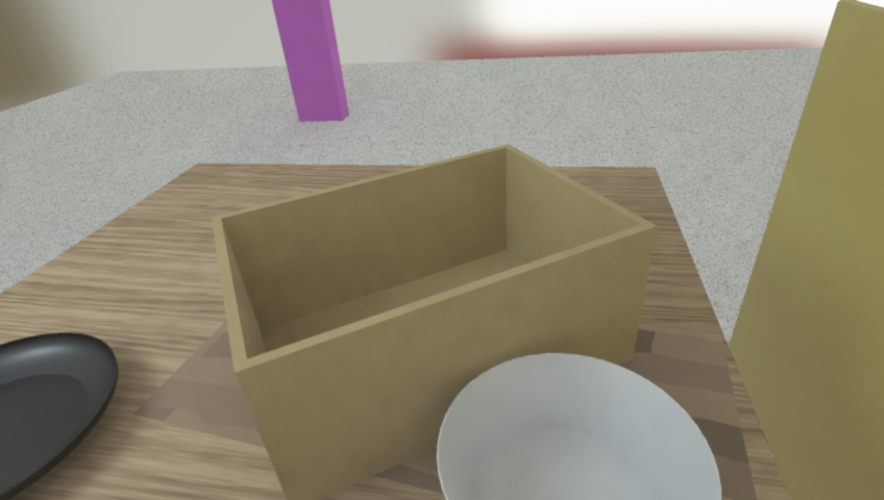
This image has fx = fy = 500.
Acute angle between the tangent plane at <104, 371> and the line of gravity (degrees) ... 62 deg
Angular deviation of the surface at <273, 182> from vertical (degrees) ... 90 deg
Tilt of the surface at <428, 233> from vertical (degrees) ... 0 deg
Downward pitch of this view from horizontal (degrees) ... 32 deg
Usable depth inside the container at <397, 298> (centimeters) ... 14.4 cm
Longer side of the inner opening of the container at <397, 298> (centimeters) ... 32.2 cm
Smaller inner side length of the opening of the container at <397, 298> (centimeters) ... 21.8 cm
